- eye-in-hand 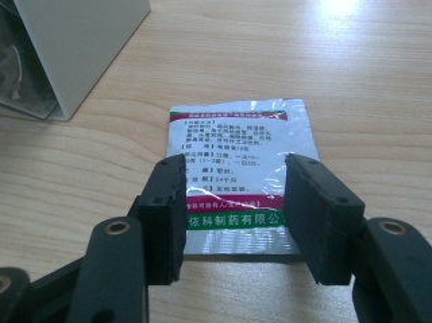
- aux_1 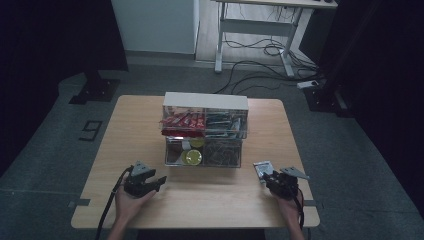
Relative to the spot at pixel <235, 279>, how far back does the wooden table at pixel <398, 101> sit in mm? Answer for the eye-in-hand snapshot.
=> 41 millimeters
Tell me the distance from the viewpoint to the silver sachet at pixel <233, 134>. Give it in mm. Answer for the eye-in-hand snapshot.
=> 140 millimeters
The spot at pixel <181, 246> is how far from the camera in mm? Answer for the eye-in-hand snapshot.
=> 85 millimeters
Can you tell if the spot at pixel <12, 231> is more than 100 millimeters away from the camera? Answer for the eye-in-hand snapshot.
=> yes
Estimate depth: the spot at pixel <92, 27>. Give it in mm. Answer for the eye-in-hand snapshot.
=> 174 millimeters
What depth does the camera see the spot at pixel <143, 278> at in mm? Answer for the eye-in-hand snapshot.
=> 54 millimeters
